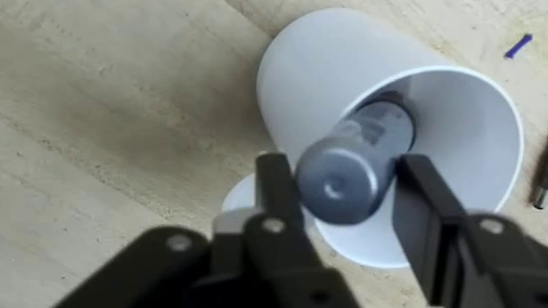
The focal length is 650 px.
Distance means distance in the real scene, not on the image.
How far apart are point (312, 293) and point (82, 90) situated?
6.98 inches

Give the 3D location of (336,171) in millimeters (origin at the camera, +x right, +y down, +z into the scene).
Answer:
(14, 4, 156)

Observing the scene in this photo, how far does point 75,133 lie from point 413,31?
0.481 ft

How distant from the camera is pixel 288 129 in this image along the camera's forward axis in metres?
0.225

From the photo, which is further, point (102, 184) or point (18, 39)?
point (102, 184)

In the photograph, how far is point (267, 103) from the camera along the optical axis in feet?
0.828

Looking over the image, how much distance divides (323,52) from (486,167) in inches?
2.65

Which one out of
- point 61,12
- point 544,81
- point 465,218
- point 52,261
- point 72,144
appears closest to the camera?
point 465,218

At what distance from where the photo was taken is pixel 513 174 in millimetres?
217

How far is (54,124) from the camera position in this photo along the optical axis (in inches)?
10.01

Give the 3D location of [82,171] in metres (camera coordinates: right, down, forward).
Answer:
(-0.080, 0.007, 0.267)

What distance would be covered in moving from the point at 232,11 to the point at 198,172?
72mm

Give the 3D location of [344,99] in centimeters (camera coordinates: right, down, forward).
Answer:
(2.0, -1.6, 19.3)

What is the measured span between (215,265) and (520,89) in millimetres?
229

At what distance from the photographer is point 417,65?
0.625 feet

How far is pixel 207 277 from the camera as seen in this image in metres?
0.119

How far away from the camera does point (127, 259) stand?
0.114 metres

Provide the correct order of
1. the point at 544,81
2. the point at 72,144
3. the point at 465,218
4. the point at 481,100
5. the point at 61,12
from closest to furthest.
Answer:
the point at 465,218
the point at 481,100
the point at 61,12
the point at 72,144
the point at 544,81

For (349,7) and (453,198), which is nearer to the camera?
(453,198)

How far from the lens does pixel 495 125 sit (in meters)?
0.215

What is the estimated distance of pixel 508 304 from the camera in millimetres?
100

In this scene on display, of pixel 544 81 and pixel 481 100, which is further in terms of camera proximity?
pixel 544 81

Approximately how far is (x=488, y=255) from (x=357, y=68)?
9.3cm
